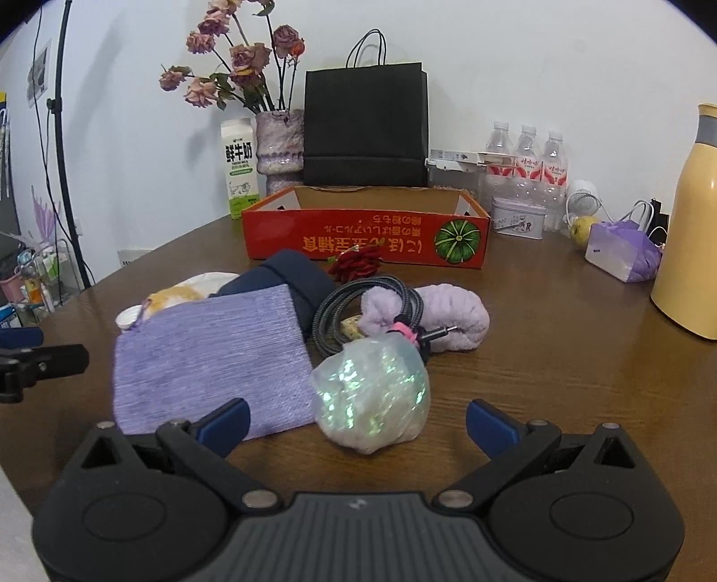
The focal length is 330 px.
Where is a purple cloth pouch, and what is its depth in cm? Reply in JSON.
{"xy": [210, 353], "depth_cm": 19.5}
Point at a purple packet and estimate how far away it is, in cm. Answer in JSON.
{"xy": [623, 253], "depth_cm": 38.9}
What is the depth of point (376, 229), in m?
0.404
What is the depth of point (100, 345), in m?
0.274
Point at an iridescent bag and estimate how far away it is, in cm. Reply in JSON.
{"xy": [370, 395], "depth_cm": 15.5}
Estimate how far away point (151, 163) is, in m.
0.876
